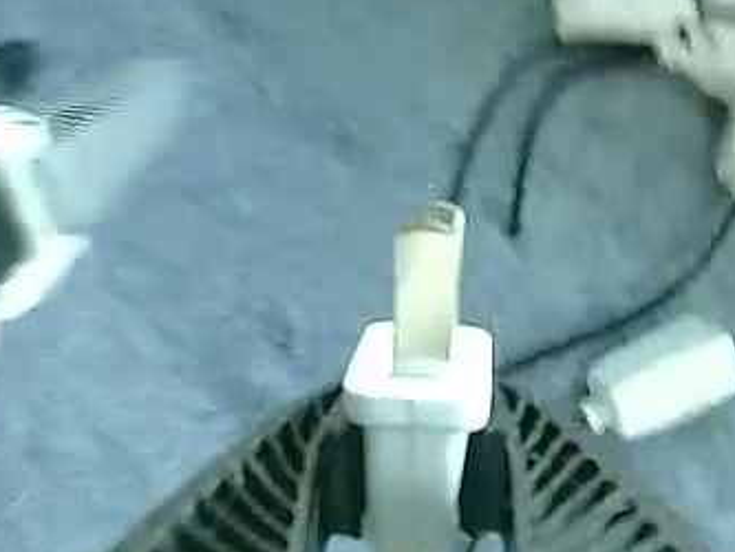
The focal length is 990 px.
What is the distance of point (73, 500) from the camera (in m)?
0.346

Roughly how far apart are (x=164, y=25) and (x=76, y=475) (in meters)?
0.177

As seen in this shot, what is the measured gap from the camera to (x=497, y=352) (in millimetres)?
364

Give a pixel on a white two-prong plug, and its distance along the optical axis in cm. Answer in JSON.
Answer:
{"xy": [413, 358], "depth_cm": 11.5}

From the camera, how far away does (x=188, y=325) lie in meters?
0.366

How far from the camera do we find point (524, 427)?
120mm

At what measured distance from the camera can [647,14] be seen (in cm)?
37.8

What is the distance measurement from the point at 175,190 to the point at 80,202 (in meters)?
0.117

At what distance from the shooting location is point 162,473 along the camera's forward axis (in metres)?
0.349

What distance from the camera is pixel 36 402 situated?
1.171 ft

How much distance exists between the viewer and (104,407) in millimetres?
357

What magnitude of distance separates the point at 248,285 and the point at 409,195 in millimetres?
69

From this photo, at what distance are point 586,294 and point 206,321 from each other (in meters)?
0.140

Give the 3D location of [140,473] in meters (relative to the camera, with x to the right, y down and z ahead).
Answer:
(-0.075, 0.066, 0.349)

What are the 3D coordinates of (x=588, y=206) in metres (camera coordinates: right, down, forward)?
(0.086, -0.027, 0.382)
